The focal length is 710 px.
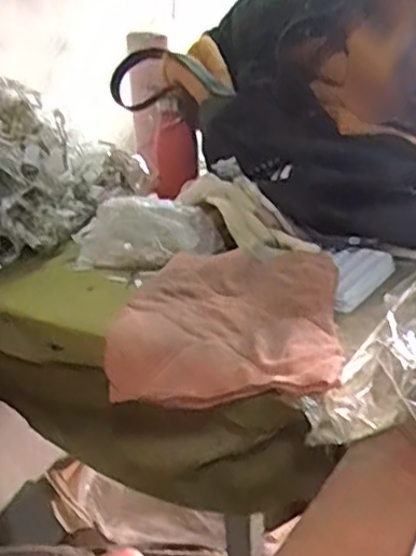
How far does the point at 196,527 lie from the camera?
1.209 m

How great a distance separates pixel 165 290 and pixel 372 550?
1.091 feet

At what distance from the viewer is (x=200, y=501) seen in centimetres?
66.5

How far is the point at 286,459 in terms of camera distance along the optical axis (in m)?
0.630

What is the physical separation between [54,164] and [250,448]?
411mm

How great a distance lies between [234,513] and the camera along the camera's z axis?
0.670 metres

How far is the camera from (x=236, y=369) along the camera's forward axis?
571mm

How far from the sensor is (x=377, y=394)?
24.82 inches

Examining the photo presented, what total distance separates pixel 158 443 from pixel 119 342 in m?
0.111

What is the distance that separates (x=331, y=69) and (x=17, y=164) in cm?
37.2

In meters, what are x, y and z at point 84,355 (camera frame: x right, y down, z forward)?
(-0.116, 0.073, 0.664)

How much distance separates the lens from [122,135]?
4.278 feet

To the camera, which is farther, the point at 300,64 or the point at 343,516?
the point at 300,64

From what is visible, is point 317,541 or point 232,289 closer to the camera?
point 317,541

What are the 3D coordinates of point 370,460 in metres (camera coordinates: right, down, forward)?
(0.124, 0.140, 0.535)

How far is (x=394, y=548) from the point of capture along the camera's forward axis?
1.486ft

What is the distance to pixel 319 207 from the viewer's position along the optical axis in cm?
79.3

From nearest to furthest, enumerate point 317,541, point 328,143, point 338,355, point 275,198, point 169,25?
1. point 317,541
2. point 338,355
3. point 328,143
4. point 275,198
5. point 169,25

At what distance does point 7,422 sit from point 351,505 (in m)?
0.650

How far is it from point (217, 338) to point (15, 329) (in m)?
0.214

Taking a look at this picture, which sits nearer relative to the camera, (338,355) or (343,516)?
(343,516)

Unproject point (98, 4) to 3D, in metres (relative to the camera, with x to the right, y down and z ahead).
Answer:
(-0.182, -0.453, 1.220)

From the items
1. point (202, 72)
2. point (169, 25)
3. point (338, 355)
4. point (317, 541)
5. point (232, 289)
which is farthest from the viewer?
point (169, 25)
